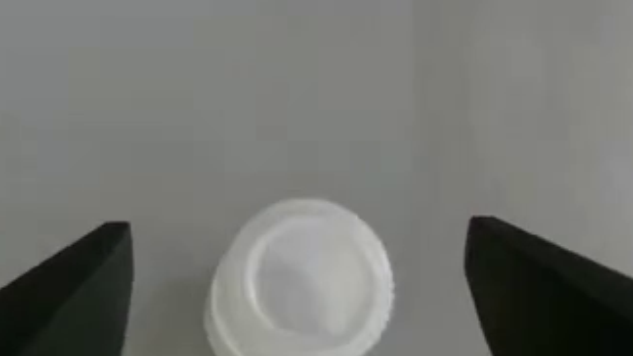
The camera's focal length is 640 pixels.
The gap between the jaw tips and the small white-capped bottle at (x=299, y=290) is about 0.009 metres.
